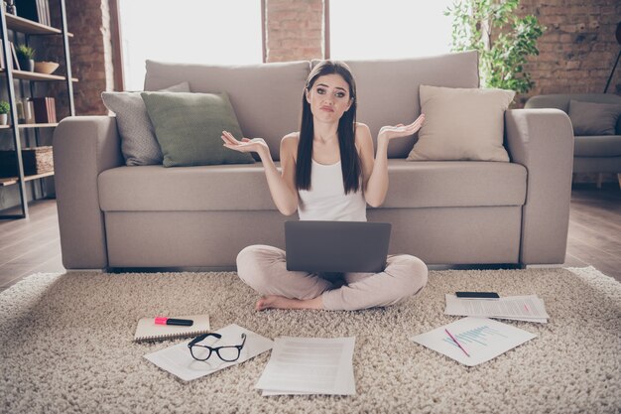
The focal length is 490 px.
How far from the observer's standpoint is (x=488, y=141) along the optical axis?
2.22 m

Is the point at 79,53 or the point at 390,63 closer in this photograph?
the point at 390,63

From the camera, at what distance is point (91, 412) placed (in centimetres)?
111

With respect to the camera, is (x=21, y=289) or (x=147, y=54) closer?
(x=21, y=289)

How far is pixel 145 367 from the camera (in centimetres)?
130

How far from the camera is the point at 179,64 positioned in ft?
8.70

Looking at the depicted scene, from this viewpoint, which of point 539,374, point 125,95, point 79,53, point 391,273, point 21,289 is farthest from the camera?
point 79,53

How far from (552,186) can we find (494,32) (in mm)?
3369

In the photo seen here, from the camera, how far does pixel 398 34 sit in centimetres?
503

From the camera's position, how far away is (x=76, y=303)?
1.77 metres

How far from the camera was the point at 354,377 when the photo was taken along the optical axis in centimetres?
124

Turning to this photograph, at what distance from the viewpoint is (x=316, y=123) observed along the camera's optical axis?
1.75 m

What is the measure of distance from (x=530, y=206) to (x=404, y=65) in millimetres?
1030

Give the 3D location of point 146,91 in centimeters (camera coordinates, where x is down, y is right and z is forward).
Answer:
(-56, -79, 238)

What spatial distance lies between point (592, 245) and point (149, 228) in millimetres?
2171

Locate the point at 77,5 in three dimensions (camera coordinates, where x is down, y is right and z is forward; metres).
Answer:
(-1.88, -2.17, 4.60)

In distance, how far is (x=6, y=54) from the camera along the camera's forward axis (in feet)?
10.9

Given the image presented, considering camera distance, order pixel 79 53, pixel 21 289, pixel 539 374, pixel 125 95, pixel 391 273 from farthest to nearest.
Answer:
pixel 79 53, pixel 125 95, pixel 21 289, pixel 391 273, pixel 539 374

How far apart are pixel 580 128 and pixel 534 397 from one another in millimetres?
3822

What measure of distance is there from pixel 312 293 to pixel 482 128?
3.83ft

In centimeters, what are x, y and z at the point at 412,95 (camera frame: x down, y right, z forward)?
(-58, 53, 257)

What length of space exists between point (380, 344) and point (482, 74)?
3579 millimetres

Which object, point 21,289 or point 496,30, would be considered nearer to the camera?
point 21,289
